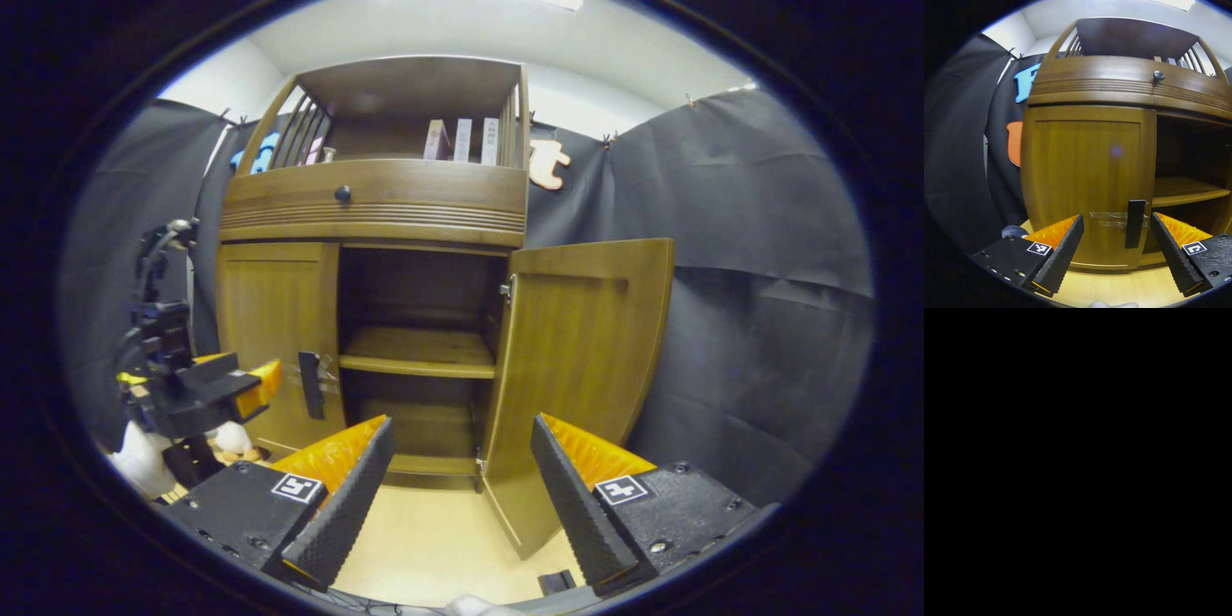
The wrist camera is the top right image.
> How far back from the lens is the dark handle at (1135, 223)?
It's roughly 8.3 inches from the lens.
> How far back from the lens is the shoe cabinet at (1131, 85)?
It's roughly 8.2 inches from the lens.
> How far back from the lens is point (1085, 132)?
It's roughly 9.0 inches from the lens.
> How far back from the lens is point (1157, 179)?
It's roughly 16.3 inches from the lens.
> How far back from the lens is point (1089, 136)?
It's roughly 9.0 inches from the lens.
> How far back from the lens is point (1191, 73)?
It's roughly 7.0 inches from the lens.
